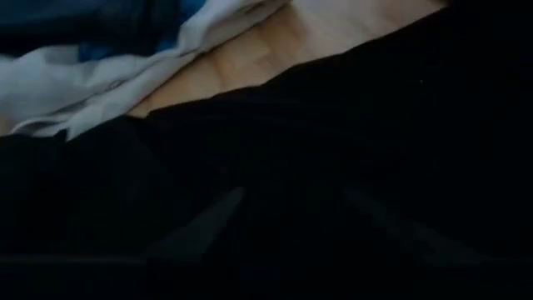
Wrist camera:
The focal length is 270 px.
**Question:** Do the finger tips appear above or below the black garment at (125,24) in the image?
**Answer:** In the image, the finger tips are below the black garment at (125,24).

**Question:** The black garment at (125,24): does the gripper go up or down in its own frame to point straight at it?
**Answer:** It's up.

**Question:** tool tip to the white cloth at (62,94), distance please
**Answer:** Approximately 254mm.

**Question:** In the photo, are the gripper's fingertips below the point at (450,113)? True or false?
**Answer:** True.

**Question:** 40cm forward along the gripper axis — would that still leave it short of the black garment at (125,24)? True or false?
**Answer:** False

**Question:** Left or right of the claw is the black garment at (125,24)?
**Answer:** The black garment at (125,24)? left.

